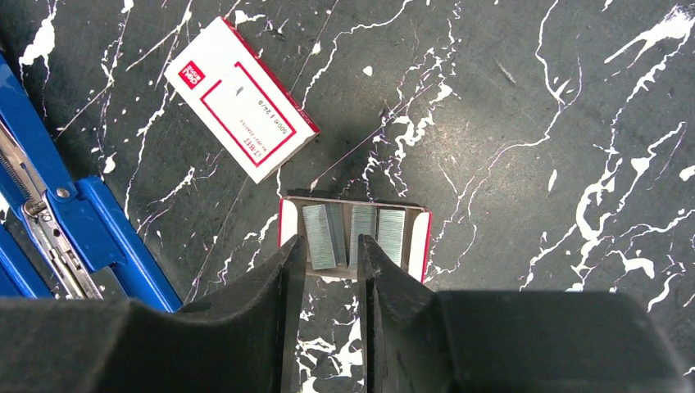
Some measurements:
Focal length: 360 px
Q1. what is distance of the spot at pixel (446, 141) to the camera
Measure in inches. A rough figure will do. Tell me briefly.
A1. Around 7 inches.

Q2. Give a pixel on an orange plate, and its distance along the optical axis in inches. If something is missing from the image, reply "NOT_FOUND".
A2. NOT_FOUND

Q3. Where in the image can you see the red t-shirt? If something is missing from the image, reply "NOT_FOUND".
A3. NOT_FOUND

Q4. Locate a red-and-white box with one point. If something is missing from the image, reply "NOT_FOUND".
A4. (241, 98)

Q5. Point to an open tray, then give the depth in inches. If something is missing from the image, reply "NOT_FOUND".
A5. (354, 205), 7 inches

